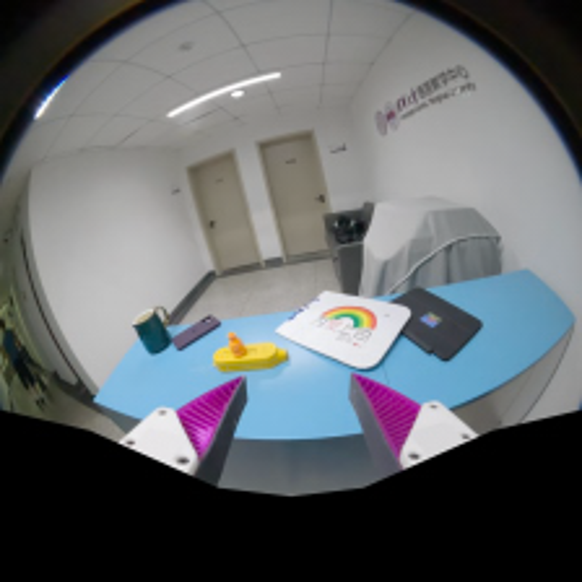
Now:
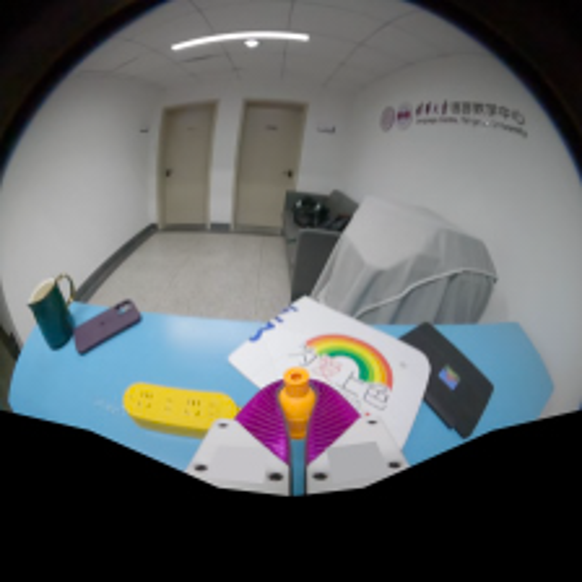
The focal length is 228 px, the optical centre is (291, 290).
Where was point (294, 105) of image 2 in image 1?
[302, 135]
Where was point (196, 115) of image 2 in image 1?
[219, 167]
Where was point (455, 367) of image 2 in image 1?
[439, 313]
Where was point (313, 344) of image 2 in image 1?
[327, 314]
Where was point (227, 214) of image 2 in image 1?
[277, 249]
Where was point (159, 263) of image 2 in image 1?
[225, 304]
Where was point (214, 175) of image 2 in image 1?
[254, 217]
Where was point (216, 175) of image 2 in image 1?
[257, 216]
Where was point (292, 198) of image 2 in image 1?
[329, 220]
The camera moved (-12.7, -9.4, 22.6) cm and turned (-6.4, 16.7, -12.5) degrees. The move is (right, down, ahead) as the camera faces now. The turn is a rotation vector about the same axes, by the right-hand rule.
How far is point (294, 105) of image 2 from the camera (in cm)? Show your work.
In image 1: (302, 135)
Lens distortion: too large to triangulate
Depth by eye ≈ 241.5 cm
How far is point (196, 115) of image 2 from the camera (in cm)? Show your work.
In image 1: (219, 167)
Lens distortion: too large to triangulate
Depth by eye ≈ 235.3 cm
